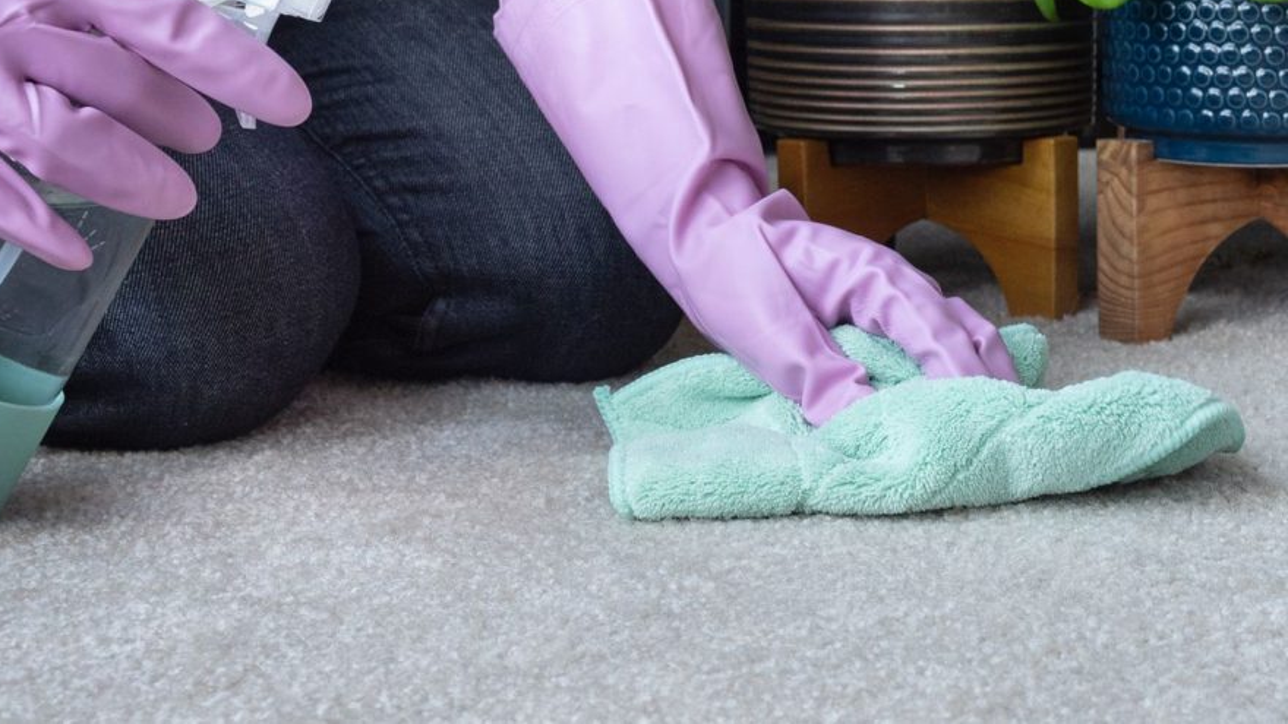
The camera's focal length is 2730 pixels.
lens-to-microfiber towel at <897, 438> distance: 111 cm
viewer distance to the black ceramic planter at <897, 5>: 148 cm
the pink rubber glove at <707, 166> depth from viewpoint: 121 cm
